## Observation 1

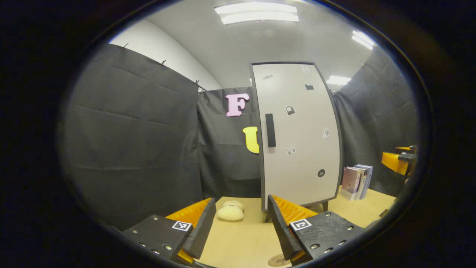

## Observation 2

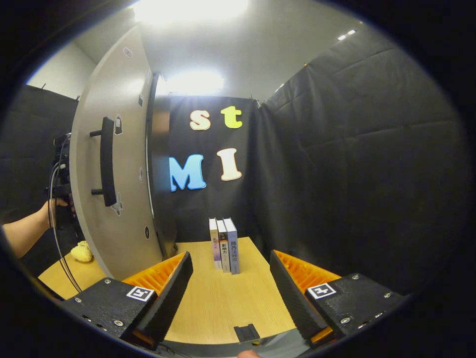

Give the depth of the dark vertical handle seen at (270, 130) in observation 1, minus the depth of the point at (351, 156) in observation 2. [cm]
-8.0 centimeters
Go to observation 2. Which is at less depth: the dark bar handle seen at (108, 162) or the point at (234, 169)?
the dark bar handle seen at (108, 162)
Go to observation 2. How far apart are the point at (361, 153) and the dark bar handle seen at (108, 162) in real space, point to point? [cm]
about 74.9 centimeters
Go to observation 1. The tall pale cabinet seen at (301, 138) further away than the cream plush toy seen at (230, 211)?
no
